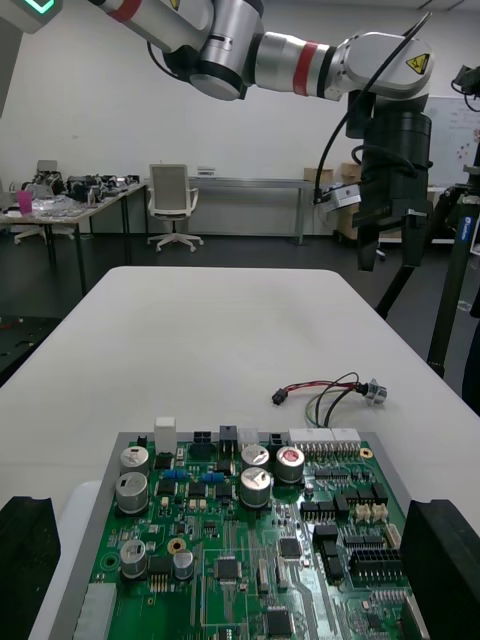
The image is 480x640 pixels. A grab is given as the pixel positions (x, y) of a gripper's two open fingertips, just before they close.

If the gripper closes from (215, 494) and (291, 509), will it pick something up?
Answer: Yes

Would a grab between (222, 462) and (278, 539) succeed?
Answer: No

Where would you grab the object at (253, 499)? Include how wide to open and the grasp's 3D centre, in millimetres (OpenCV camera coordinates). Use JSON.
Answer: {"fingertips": [[227, 498], [281, 492]], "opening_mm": 33, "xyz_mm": [12, 104, 234]}

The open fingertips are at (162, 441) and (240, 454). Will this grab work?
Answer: No

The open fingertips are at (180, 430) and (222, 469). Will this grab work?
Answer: No

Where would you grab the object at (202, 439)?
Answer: [[199, 422], [204, 479]]

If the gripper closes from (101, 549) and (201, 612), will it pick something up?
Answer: Yes

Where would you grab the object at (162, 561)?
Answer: [[102, 567], [210, 572]]

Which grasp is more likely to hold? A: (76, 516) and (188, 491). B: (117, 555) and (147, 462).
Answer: A

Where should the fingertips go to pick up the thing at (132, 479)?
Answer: [[98, 507], [167, 493]]

